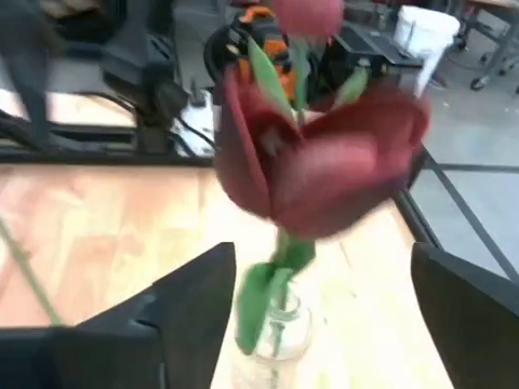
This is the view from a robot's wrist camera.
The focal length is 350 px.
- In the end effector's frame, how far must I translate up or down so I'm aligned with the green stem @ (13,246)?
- Shift 12.5 cm down.
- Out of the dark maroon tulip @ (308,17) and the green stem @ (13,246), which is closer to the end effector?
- It's the dark maroon tulip.
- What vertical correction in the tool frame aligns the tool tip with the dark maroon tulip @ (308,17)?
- The gripper should go 7.8 cm up.
